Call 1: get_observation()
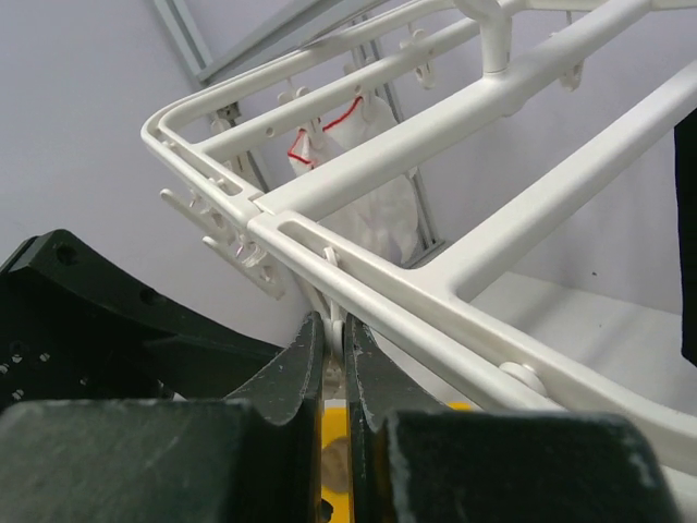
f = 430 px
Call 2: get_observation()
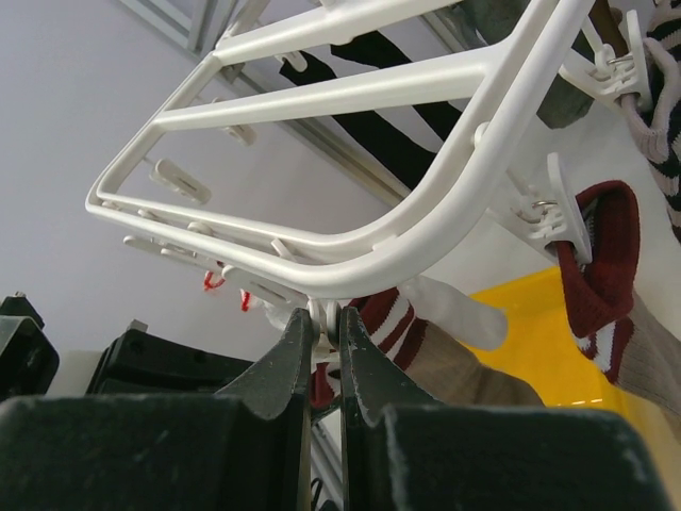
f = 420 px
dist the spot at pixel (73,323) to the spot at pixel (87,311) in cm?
2.6 centimetres
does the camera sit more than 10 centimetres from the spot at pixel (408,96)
yes
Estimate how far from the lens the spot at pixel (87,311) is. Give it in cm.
61.8 centimetres
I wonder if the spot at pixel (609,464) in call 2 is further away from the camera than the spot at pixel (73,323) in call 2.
no
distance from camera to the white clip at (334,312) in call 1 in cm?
13.7 centimetres
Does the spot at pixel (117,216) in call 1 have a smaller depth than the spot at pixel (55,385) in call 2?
no
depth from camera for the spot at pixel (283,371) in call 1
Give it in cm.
9.3 centimetres
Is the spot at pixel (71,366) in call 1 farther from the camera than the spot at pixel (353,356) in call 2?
yes
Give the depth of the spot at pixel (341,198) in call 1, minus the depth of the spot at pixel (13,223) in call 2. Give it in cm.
-36.4 centimetres
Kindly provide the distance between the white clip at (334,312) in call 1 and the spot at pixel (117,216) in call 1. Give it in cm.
56.9 centimetres
